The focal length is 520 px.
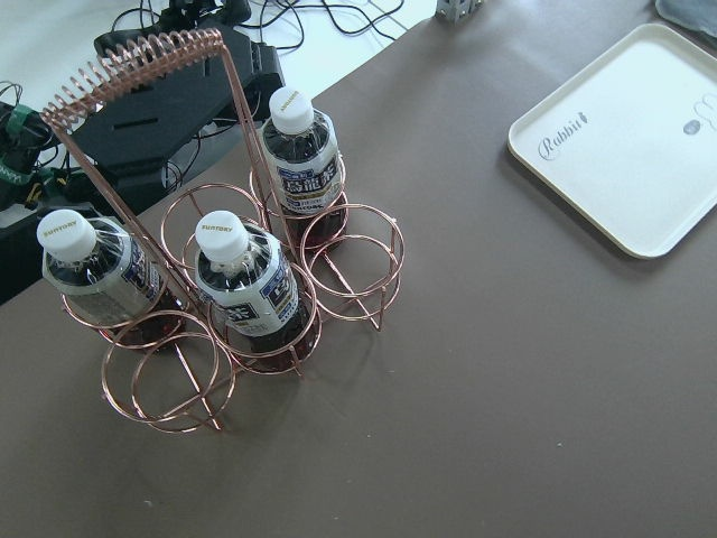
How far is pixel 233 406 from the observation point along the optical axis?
0.495 m

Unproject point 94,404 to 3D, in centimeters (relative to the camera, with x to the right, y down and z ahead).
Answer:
(-25.1, 12.6, 49.5)

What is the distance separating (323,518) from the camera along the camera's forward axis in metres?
0.455

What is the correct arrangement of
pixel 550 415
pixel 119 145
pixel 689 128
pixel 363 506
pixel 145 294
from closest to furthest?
pixel 145 294 → pixel 363 506 → pixel 550 415 → pixel 119 145 → pixel 689 128

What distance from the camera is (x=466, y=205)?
58.5 centimetres

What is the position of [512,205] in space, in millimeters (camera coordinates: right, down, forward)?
(172, -74, 585)

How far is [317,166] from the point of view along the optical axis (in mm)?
401

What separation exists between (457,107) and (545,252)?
0.703ft

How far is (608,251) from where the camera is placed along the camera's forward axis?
0.561 m

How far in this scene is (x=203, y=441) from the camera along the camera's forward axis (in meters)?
0.481

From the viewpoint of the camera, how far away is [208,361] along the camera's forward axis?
1.682 feet

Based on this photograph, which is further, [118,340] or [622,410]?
[622,410]

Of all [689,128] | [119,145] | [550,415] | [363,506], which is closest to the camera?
[363,506]

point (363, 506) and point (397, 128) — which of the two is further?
point (397, 128)

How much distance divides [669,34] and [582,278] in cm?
39.0

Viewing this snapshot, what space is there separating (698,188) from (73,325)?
0.696 m

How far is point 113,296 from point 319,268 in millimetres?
228

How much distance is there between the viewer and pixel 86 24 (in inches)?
34.18

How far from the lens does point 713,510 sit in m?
0.457

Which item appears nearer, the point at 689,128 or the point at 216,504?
the point at 216,504

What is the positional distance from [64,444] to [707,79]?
843mm

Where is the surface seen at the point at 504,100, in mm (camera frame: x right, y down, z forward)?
(181, -213, 646)

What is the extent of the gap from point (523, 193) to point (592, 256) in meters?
0.101
